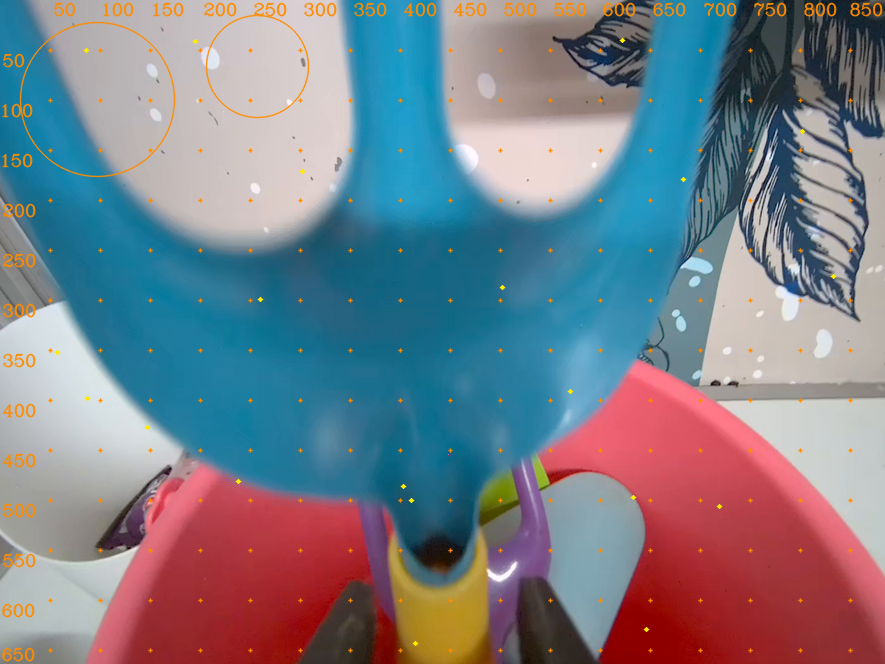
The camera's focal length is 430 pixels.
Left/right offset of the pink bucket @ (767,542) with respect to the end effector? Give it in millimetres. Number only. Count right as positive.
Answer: 97
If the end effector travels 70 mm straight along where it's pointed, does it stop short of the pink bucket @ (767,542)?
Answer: No
